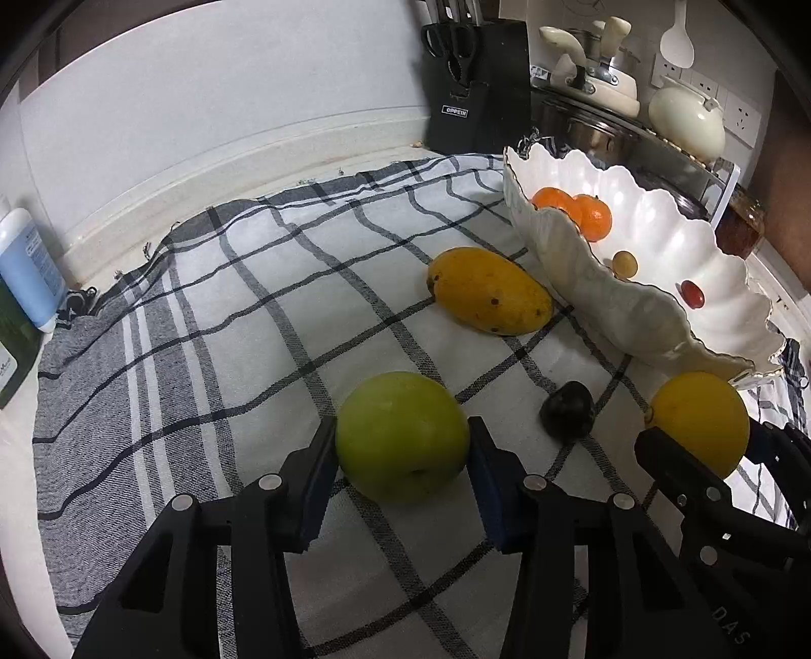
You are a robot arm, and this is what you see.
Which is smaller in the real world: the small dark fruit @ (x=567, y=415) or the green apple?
small dark fruit
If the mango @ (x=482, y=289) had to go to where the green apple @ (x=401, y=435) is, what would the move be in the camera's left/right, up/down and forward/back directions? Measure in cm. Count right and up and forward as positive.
(-4.1, -5.5, -6.2)
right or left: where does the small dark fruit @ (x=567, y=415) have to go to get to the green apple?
left
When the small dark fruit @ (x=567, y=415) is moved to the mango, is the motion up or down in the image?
up
